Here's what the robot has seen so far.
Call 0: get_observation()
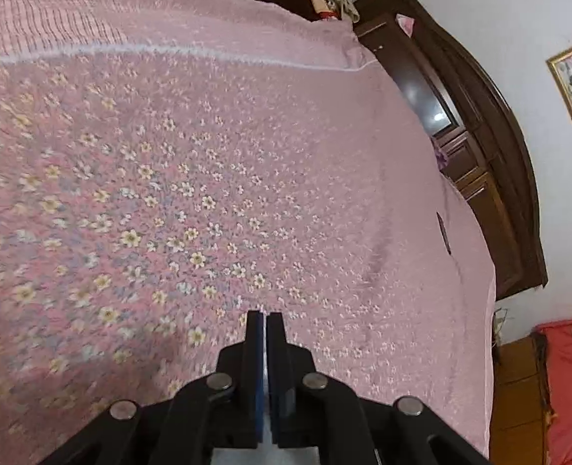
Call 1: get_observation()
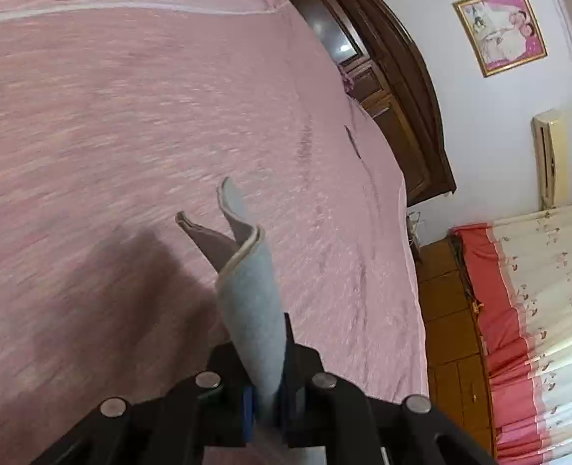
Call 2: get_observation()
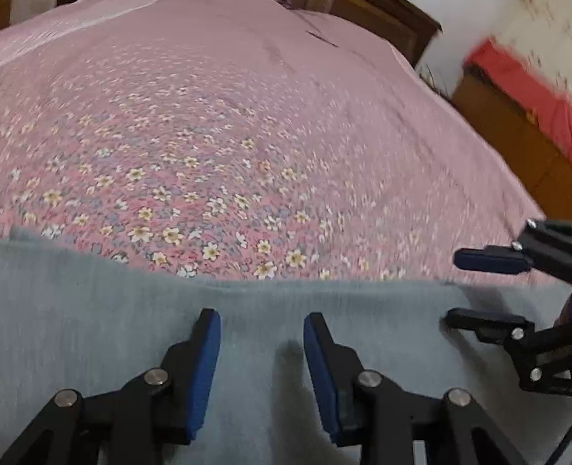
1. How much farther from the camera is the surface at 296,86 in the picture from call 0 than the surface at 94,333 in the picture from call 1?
367 mm
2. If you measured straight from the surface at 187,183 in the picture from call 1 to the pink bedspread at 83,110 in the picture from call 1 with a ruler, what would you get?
126 mm
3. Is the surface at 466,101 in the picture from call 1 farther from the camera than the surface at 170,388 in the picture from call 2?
yes
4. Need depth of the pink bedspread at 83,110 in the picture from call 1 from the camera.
208 mm
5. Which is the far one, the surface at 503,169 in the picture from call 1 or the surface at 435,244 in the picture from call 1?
the surface at 435,244 in the picture from call 1
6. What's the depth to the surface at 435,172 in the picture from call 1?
2199 mm
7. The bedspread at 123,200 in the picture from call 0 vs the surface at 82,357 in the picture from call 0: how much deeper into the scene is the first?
59 mm
